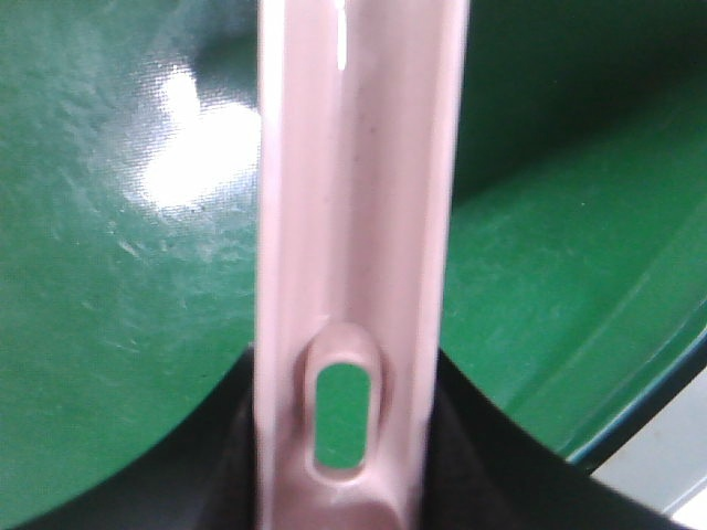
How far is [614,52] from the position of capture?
156 mm

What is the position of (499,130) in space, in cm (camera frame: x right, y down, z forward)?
(4.9, -3.4, 16.6)

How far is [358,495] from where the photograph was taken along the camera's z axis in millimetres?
92

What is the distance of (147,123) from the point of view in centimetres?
16.4

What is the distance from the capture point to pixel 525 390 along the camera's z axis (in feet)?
0.707

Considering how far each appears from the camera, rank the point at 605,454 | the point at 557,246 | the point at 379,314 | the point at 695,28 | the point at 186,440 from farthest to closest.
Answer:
the point at 605,454
the point at 557,246
the point at 695,28
the point at 379,314
the point at 186,440

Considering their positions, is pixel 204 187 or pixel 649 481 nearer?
pixel 204 187

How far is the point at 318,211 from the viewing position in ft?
0.363

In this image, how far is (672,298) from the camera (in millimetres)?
192

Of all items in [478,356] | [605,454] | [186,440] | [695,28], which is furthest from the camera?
[605,454]

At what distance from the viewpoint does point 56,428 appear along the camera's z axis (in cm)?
22.9

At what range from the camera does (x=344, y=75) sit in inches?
4.35

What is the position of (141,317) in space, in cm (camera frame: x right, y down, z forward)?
(-7.2, 2.7, 20.0)

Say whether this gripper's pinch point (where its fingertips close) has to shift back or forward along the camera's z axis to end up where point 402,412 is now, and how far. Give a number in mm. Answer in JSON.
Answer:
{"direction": "back", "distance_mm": 32}

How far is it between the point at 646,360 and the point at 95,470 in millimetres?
231

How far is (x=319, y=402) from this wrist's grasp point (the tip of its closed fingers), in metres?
0.099

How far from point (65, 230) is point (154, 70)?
0.065 metres

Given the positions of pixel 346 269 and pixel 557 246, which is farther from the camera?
pixel 557 246

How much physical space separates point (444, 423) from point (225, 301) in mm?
124

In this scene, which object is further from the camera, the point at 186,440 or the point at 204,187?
the point at 204,187

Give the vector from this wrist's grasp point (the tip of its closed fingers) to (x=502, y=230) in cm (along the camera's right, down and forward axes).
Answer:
(5.4, -3.4, 6.1)

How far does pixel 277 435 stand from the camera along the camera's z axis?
8.2cm

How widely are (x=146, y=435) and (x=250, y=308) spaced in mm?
81

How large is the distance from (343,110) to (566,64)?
83 mm

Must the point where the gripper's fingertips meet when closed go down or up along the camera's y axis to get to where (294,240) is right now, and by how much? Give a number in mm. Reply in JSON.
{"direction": "up", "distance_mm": 31}

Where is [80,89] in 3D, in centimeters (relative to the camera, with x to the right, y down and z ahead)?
(-7.5, -4.4, 16.0)
